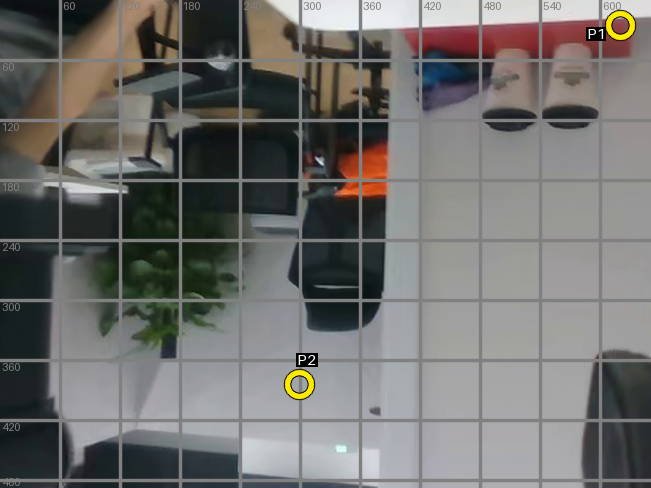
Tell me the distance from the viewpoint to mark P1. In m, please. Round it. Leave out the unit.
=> 1.4
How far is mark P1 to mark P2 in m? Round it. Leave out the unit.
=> 3.9
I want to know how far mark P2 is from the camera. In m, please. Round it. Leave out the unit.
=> 5.0
